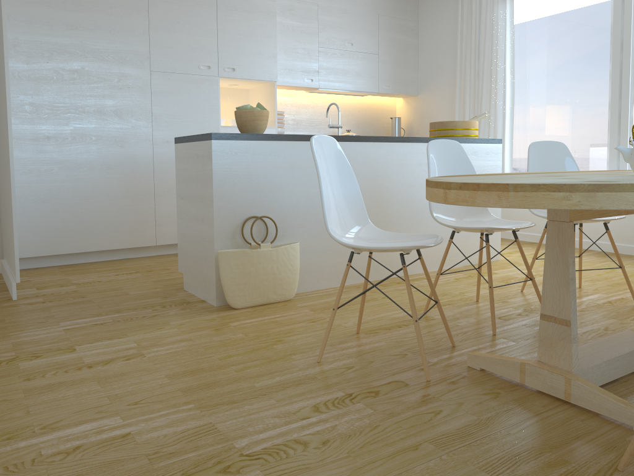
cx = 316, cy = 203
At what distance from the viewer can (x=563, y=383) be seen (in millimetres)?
1766

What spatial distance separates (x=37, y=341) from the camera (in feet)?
8.04

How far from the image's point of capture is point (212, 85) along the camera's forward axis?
15.8 feet

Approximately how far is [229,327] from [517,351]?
1300 millimetres

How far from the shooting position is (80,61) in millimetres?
4221

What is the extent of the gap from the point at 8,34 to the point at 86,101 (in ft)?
2.24

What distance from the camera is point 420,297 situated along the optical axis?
3161 millimetres

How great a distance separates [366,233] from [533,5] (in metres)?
3.95

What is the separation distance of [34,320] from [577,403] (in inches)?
98.3

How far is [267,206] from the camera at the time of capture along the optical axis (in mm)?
3153

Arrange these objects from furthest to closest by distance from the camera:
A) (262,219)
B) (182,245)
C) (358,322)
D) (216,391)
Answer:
(182,245) > (262,219) > (358,322) > (216,391)

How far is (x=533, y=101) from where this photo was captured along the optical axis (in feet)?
17.3

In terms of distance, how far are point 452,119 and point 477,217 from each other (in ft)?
10.9

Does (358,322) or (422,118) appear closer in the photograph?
(358,322)

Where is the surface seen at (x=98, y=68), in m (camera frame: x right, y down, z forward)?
(-1.72, -1.06, 4.30)

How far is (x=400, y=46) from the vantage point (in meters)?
6.25

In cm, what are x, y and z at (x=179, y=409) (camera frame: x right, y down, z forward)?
(-44, 66, 176)

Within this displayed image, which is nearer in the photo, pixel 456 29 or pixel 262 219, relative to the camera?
pixel 262 219

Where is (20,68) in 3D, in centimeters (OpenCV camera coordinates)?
(-217, -99, 401)

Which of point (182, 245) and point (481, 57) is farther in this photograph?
point (481, 57)

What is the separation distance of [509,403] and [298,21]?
4540mm

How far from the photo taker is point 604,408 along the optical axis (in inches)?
65.2

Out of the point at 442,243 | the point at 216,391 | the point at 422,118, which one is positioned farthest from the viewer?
the point at 422,118
